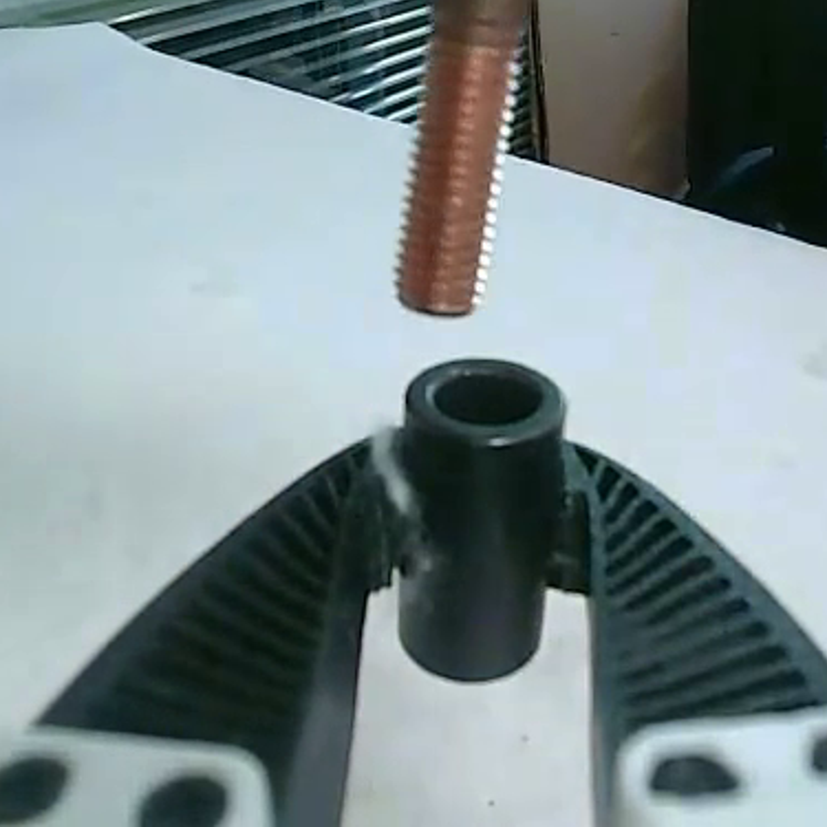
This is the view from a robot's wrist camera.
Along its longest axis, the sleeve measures four centimetres.
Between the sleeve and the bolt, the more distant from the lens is the sleeve.
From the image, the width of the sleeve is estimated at two centimetres.
